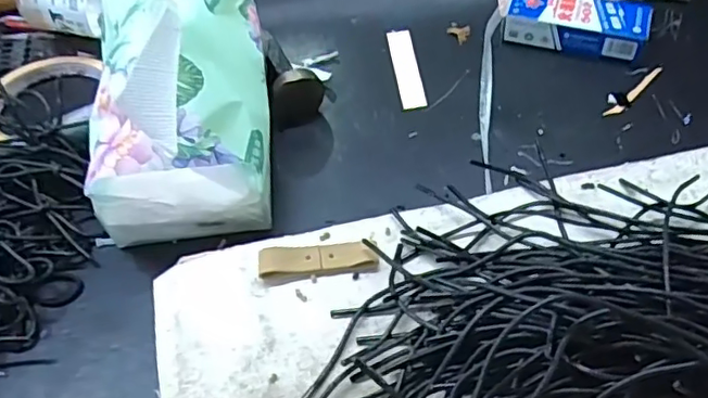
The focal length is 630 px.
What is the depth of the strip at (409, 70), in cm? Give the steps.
Edge pixels: (396, 30), (416, 109)
True size ≈ 6.0 cm
Size in the image = √((416 − 396)² + (109 − 30)²) = 81 px
Depth = focal length × true size ÷ size in the image = 630 × 6.0 ÷ 81 = 46.7 cm
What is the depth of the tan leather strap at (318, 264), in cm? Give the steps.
Edge pixels: (258, 271), (376, 254)
True size ≈ 6.2 cm
Size in the image = √((376 − 258)² + (271 − 254)²) = 119 px
Depth = focal length × true size ÷ size in the image = 630 × 6.2 ÷ 119 = 32.8 cm
